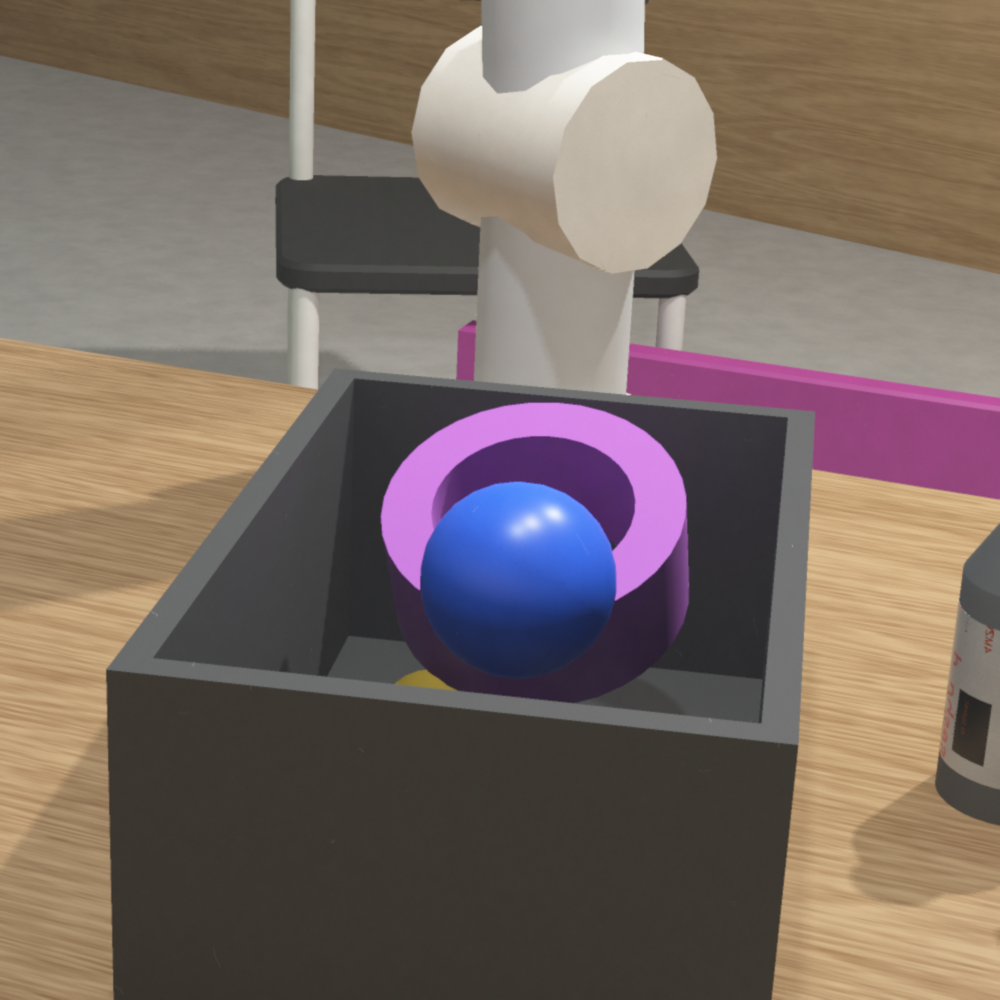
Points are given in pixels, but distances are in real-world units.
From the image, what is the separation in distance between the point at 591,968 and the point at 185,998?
0.417ft

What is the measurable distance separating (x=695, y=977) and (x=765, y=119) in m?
3.859

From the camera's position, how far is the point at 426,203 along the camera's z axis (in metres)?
2.450

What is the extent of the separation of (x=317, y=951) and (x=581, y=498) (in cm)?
25.5

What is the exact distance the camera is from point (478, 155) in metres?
1.041

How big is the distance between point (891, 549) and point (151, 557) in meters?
0.360

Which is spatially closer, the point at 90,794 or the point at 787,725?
the point at 787,725

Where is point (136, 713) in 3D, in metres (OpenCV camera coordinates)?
(-0.106, 0.062, 0.630)

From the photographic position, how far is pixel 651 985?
0.636 m

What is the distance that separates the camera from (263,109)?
5.249 m

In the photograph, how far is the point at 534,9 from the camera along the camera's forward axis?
100.8cm

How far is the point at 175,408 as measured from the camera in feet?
3.992

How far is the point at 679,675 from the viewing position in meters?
0.913

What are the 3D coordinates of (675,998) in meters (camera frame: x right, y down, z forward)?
(0.052, 0.147, 0.637)

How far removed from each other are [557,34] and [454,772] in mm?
490

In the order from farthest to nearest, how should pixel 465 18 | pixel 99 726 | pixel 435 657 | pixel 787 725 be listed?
pixel 465 18 → pixel 99 726 → pixel 435 657 → pixel 787 725

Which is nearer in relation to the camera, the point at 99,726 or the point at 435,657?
the point at 435,657

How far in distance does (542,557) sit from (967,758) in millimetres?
210

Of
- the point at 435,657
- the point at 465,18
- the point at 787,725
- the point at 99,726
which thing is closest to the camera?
the point at 787,725

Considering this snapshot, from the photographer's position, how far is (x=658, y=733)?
1.992 feet

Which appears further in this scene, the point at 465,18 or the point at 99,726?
the point at 465,18

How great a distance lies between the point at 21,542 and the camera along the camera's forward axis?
102.4 cm

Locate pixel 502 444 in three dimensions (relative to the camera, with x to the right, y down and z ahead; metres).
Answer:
(0.001, -0.021, 0.829)
